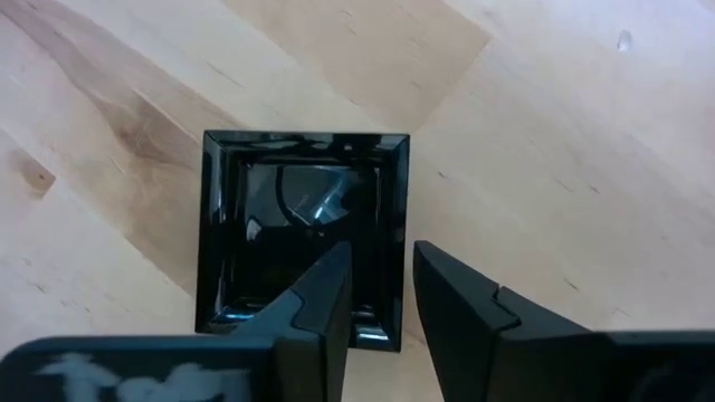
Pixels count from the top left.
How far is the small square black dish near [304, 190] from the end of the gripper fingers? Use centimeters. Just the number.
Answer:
3.7
